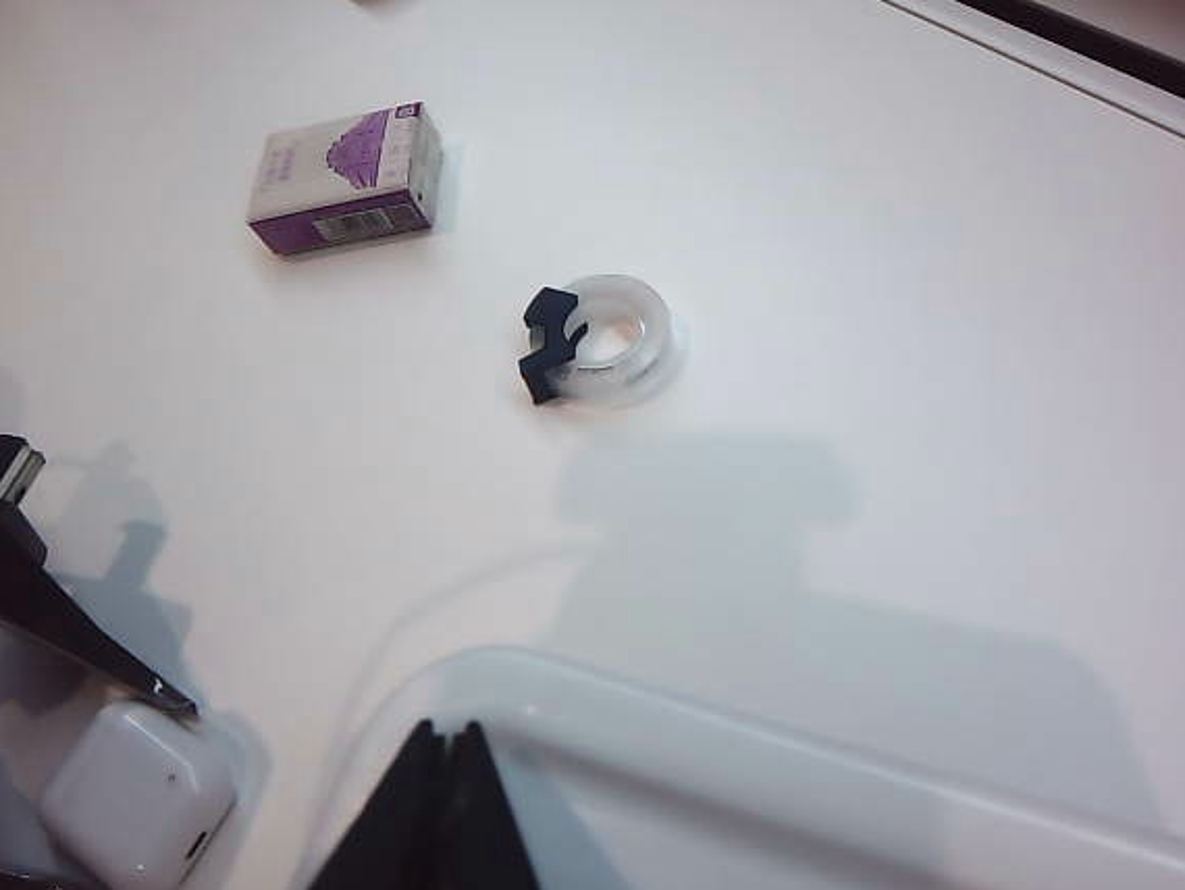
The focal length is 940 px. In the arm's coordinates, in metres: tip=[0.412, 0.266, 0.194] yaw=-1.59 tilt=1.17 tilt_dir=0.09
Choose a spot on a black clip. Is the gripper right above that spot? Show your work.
Black clip: pixel (547, 342)
Spot straight below the gripper: below the image
Error right in the image ≈ -0.029 m
Error up in the image ≈ 0.175 m
Image right, in the arm's axes = (cos(yaw), sin(yaw)) = (cos(-1.59), sin(-1.59)) = (-0.019, -1.000)
Image up, in the arm's axes = (-sin(yaw), cos(yaw)) = (1.000, -0.019)
Move = error right · image right + error up · image up = -0.029 · (-0.019, -1.000) + 0.175 · (1.000, -0.019) = (0.176, 0.026) m
Target = tip + move = (0.412, 0.266) + (0.176, 0.026) = (0.588, 0.292) m
Distance to move = √(0.176² + 0.026²) = 0.178 m
Lined up (within 0.02 m)? 0.178 ≥ 0.02, so no
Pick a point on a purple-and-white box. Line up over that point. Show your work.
Purple-and-white box: pixel (346, 181)
Spot straight below the gripper: below the image
Error right in the image ≈ -0.115 m
Error up in the image ≈ 0.270 m
Image right, in the arm's axes = (cos(yaw), sin(yaw)) = (cos(-1.59), sin(-1.59)) = (-0.019, -1.000)
Image up, in the arm's axes = (-sin(yaw), cos(yaw)) = (1.000, -0.019)
Move = error right · image right + error up · image up = -0.115 · (-0.019, -1.000) + 0.270 · (1.000, -0.019) = (0.272, 0.110) m
Target = tip + move = (0.412, 0.266) + (0.272, 0.110) = (0.684, 0.376) m
Distance to move = √(0.272² + 0.110²) = 0.293 m
Lined up to begin with (within 0.02 m)? 0.293 ≥ 0.02, so no
